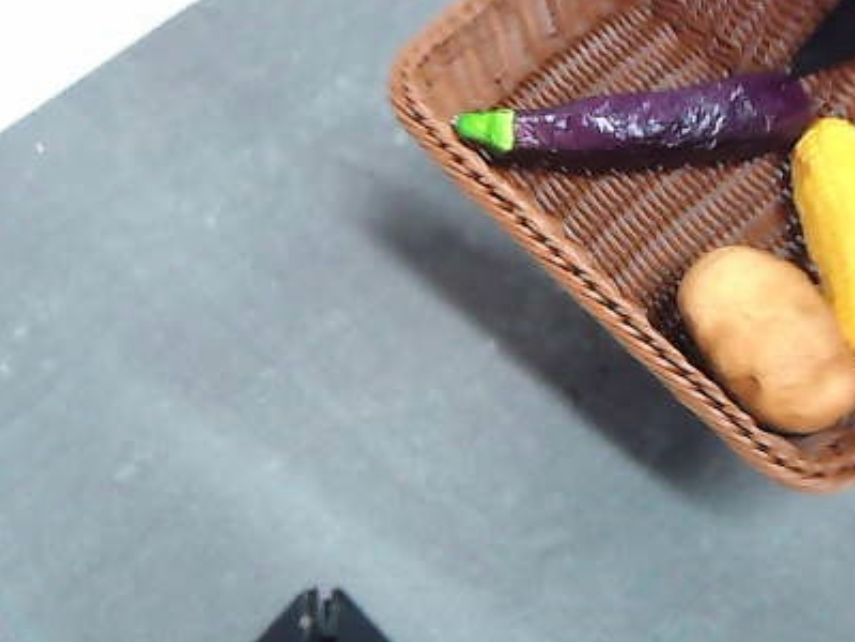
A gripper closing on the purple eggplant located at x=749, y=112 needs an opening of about 3.2 cm.
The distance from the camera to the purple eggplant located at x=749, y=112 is 47.7 cm.
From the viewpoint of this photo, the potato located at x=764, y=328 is 41.9 cm away.
